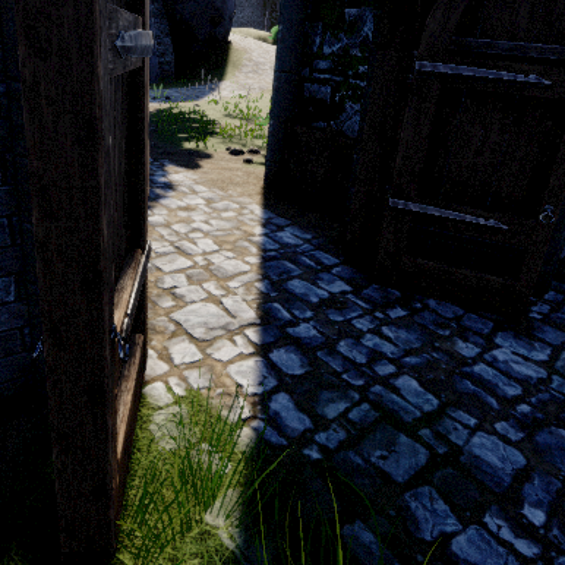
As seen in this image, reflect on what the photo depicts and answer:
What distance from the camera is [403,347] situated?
12.5ft

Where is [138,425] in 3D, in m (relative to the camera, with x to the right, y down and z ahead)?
(-0.84, 0.80, 2.80)

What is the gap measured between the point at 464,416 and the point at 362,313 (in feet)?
4.15

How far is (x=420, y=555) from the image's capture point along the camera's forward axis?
2.33 meters

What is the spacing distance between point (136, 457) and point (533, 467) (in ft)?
7.26

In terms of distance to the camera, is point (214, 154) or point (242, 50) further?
point (242, 50)

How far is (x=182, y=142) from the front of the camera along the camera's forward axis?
32.3 ft

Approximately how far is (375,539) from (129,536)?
3.69ft

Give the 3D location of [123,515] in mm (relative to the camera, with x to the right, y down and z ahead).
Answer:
(-740, 1058, 2303)

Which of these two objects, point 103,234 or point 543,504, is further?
point 543,504

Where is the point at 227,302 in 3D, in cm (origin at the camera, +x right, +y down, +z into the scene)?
(-49, 15, 412)

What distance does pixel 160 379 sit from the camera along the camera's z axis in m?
3.16

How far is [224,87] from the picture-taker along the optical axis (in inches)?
861

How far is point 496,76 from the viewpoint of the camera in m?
3.53

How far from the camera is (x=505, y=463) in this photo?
288 cm

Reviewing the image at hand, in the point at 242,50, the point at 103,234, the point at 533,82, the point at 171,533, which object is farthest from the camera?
the point at 242,50

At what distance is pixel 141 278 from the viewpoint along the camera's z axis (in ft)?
8.08

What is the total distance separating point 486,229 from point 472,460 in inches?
79.7

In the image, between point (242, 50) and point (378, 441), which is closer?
point (378, 441)

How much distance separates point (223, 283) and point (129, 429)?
213 centimetres

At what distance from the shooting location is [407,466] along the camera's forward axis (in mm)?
2776

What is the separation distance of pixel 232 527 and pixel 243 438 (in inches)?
21.1

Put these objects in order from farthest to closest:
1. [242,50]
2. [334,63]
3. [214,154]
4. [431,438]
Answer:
1. [242,50]
2. [214,154]
3. [334,63]
4. [431,438]
